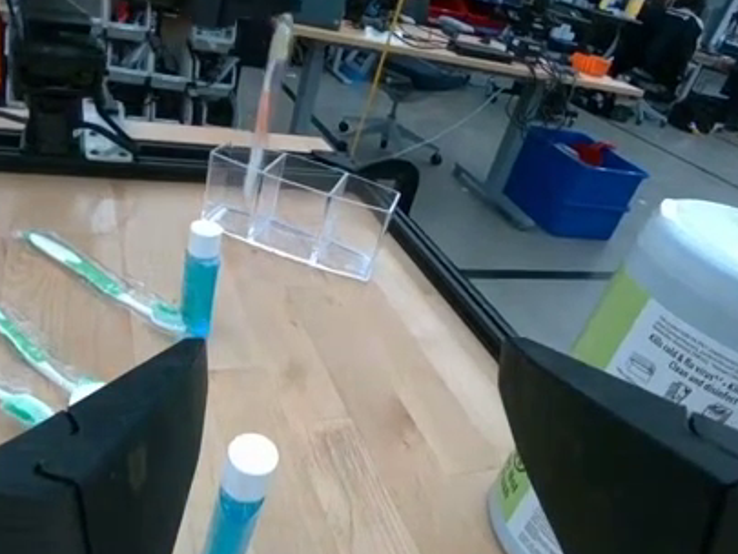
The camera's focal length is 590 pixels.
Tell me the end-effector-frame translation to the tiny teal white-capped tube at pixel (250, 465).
0.031 meters to the left, 0.114 meters down, 0.107 meters forward.
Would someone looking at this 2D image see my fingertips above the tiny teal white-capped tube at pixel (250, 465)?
Yes.
